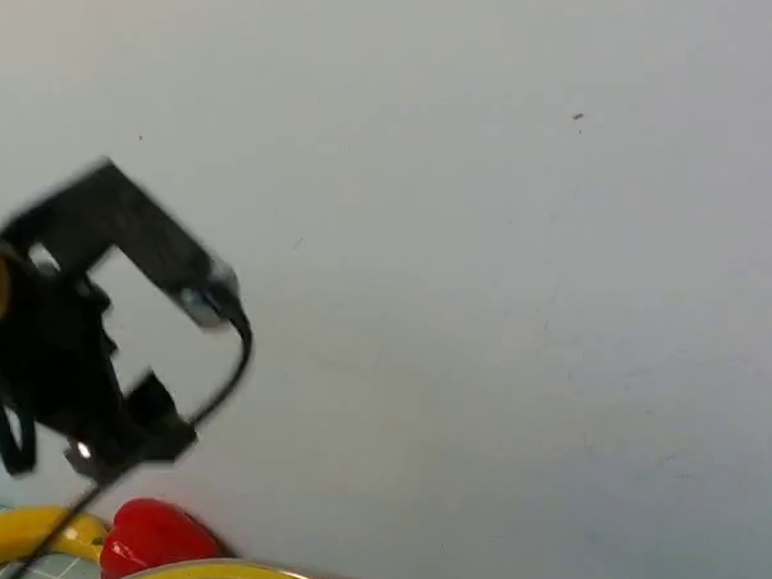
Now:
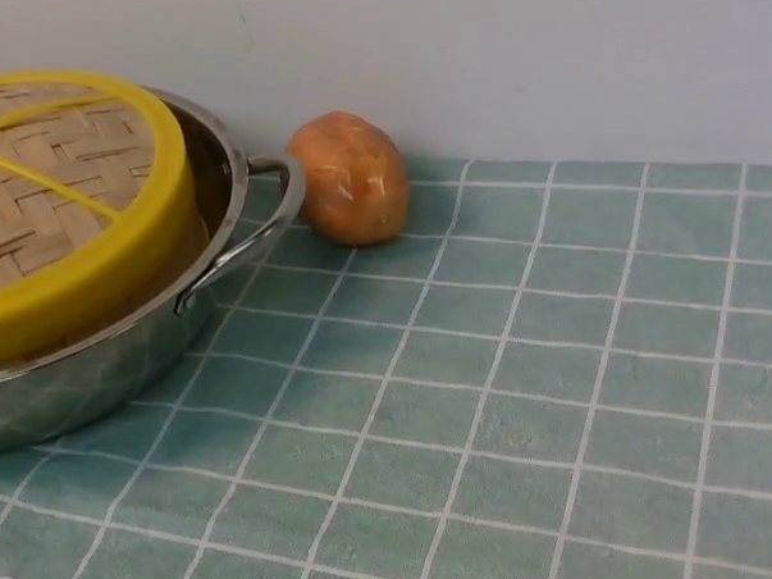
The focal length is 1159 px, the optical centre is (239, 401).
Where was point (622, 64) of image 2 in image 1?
out of view
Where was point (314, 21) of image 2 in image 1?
[504, 570]
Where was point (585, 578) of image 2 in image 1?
out of view
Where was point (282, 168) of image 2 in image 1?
out of view
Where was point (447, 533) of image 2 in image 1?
out of view
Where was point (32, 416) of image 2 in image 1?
out of view
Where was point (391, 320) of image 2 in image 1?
out of view
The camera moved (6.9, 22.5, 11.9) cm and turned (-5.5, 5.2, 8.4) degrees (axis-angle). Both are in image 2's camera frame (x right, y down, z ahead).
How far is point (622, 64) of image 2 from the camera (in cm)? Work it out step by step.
Match in image 1: out of view, so can't triangulate
Depth by eye ≈ 59.9 cm
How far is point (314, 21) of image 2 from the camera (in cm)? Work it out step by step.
Match in image 1: (504, 570)
Lens distortion: small
Corrected for the turn = (504, 570) rotated by (5.5, -5.2, -8.4) degrees = (407, 424)
Disparity in y = 424 − 21 = 403 px
Pixels from centre = 424 − 401 = 23 px
Depth = (focal length × move down − pixels from centre × move ahead) / disparity = (1159 × 22.5 − 23 × 11.9) / 403 = (26077.5 − 273.7) / 403 = 25803.8 / 403 = 64.0 cm
